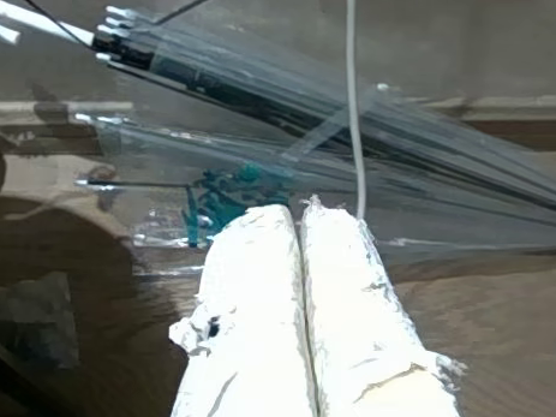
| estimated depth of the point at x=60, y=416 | 66 centimeters |
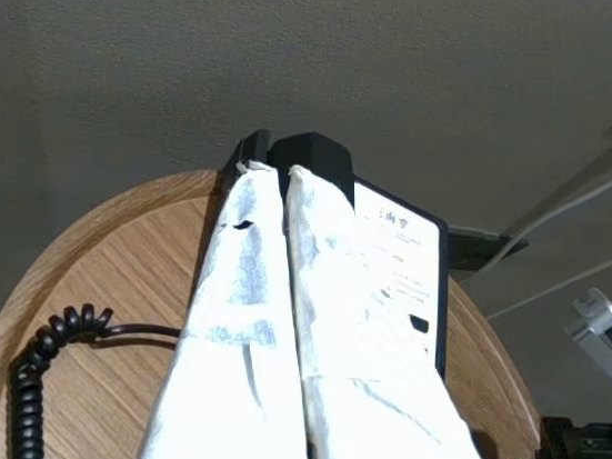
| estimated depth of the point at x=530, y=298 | 124 centimeters |
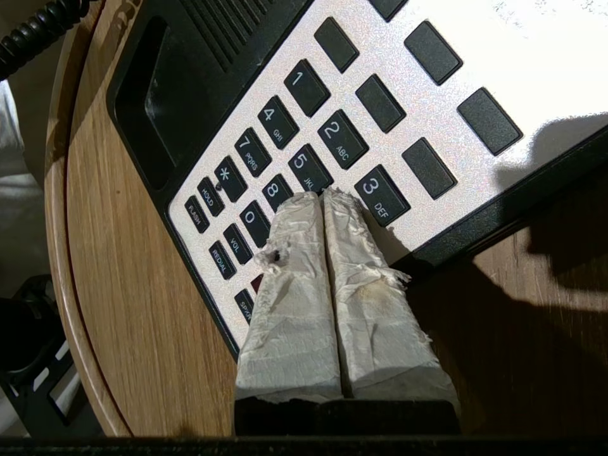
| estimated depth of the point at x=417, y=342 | 8 centimeters |
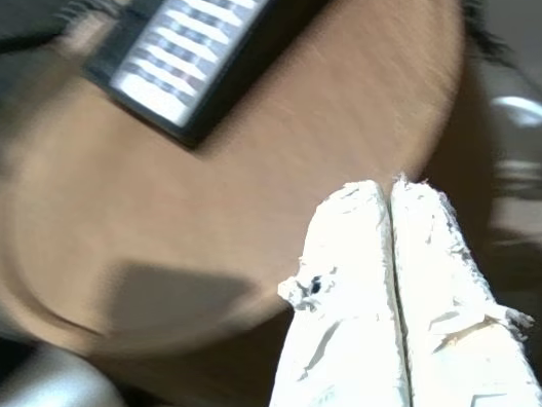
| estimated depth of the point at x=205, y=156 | 48 centimeters |
